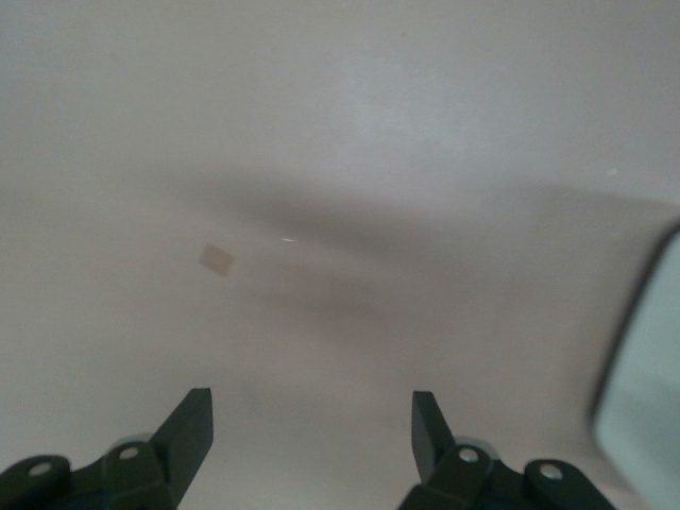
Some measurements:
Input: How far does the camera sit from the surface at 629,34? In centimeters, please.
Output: 33.0
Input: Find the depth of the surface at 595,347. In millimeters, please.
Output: 390
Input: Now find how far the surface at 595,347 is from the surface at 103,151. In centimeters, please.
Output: 50.0
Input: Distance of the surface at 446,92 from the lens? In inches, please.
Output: 13.7
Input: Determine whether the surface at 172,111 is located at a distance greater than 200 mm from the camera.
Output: yes
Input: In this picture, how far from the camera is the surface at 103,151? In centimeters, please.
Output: 38.0
